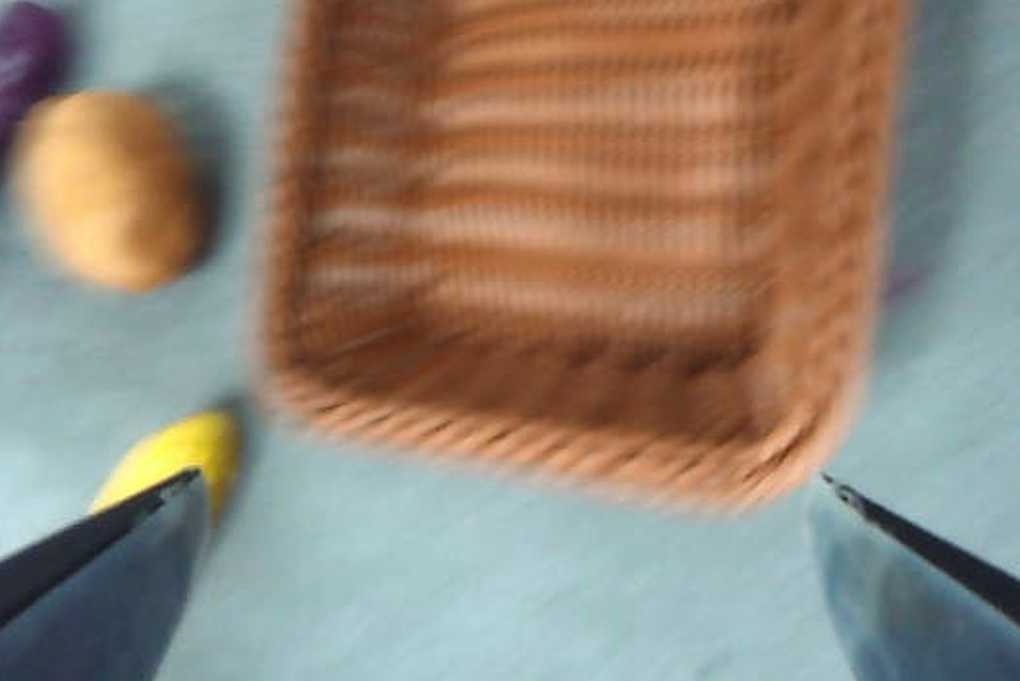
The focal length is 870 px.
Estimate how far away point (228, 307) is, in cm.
37.8
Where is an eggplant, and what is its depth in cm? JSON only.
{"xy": [20, 62], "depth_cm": 40.2}
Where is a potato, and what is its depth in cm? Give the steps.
Pixel: (107, 184)
Edges: (78, 93), (138, 290)
Span in the image = sqrt((138 - 78)^2 + (290 - 93)^2) = 206 px
Physical span: about 8.4 cm
Distance = focal length * physical span / span in the image = 870 * 8.4 / 206 = 35.5 cm
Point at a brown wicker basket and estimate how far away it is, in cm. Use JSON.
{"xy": [577, 201], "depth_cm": 30.3}
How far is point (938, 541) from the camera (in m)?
0.11
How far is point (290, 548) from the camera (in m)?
0.36
